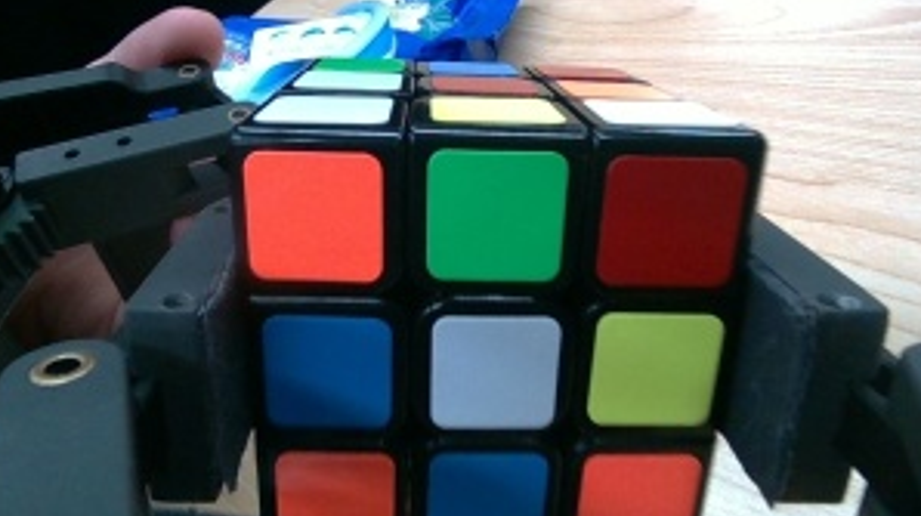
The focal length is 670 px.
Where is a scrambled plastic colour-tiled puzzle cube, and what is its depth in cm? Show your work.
Pixel: (496, 208)
Opposite edges: (253, 300), (738, 314)
Apparent size = sqrt((738 - 253)^2 + (314 - 300)^2) = 485 px
True size ≈ 5.6 cm
Distance from the camera = focal length * true size / apparent size = 670 * 5.6 / 485 = 7.7 cm
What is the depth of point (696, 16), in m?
0.30
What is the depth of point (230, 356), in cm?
7.2
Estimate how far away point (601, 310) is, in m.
0.08
